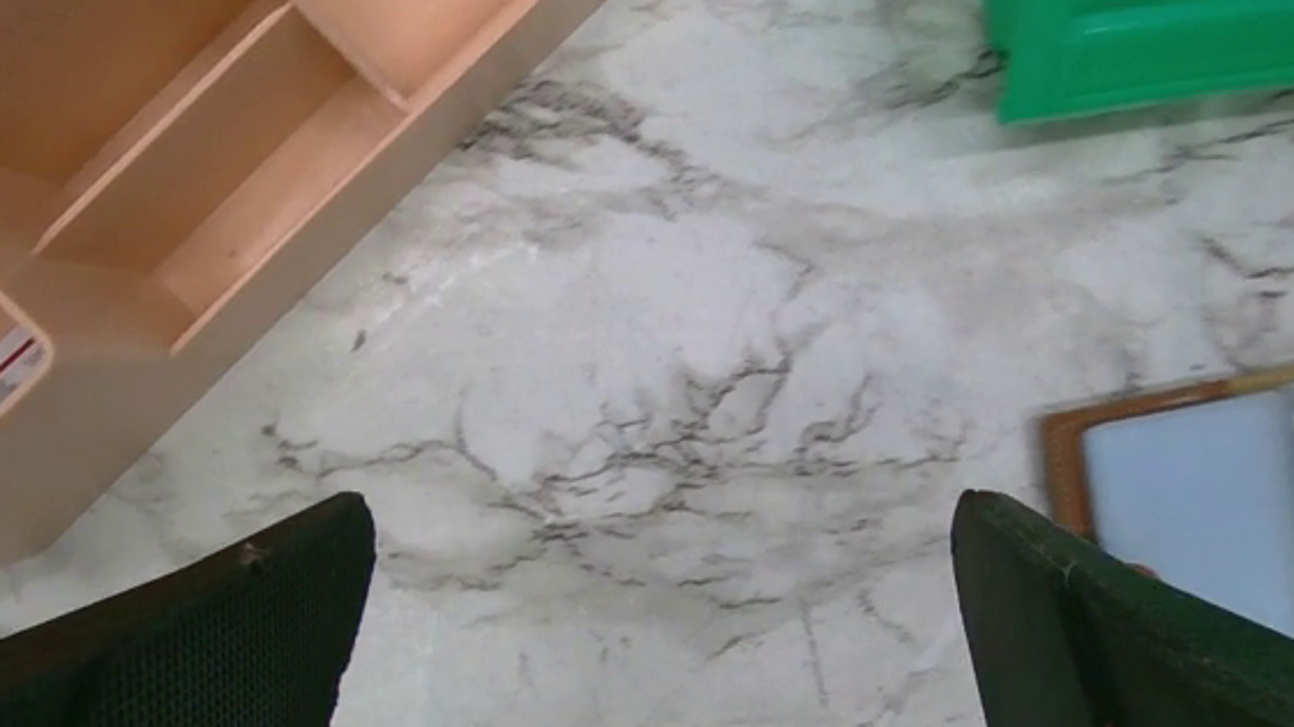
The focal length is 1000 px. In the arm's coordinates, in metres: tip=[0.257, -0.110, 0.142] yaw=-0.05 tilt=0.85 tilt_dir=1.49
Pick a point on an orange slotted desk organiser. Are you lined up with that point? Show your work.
Orange slotted desk organiser: at (44, 158)
Spot straight below the gripper: (662, 442)
Gap right in the image ~ -0.152 m
Gap up in the image ~ 0.073 m
Image right, in the arm's axes = (cos(yaw), sin(yaw)) = (cos(-0.05), sin(-0.05)) = (0.999, -0.050)
Image up, in the arm's axes = (-sin(yaw), cos(yaw)) = (0.050, 0.999)
Move = gap right * image right + gap up * image up = -0.152 * (0.999, -0.050) + 0.073 * (0.050, 0.999) = (-0.148, 0.081) m
Goal = tip + move = (0.257, -0.110) + (-0.148, 0.081) = (0.109, -0.029) m
Distance to move = sqrt((-0.148)**2 + 0.081**2) = 0.169 m
Lined up (within 0.02 m)? 0.169 >= 0.02, so no
